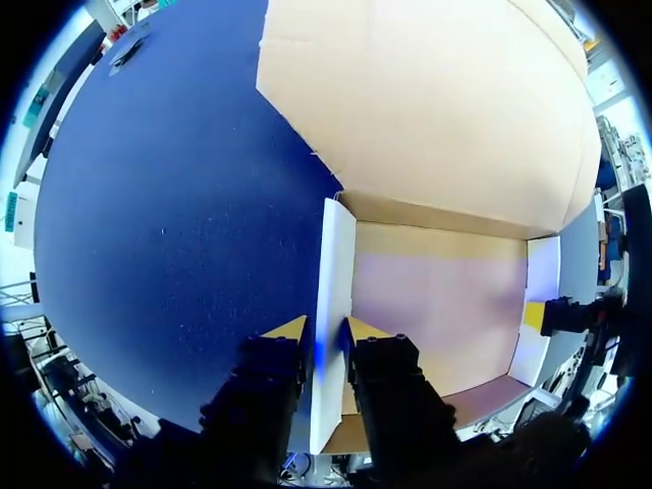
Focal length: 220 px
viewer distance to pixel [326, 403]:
0.093 m
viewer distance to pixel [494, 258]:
0.128 m
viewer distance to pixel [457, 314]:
0.120 m
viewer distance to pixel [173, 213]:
0.117 m
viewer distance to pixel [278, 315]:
0.118 m
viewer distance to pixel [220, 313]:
0.115 m
